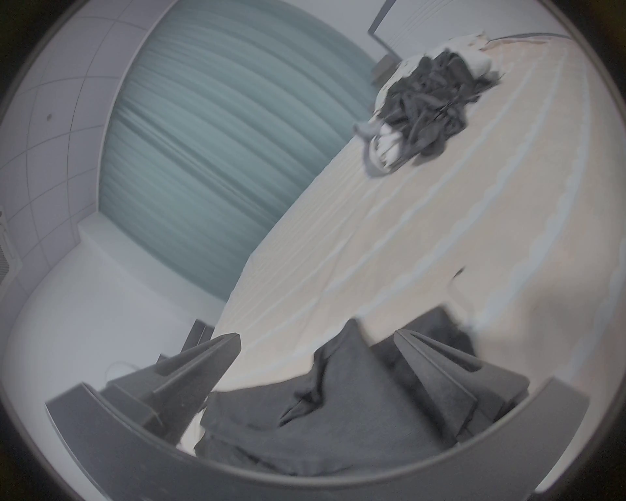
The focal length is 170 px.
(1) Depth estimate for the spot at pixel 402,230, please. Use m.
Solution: around 0.176 m
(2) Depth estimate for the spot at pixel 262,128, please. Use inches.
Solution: around 37.9 in
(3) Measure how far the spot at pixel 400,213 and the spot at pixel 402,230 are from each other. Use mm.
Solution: around 27 mm
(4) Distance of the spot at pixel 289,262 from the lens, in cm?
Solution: around 37.8 cm
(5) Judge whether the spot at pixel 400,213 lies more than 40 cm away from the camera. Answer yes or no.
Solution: no
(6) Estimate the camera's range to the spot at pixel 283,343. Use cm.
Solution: around 24.0 cm
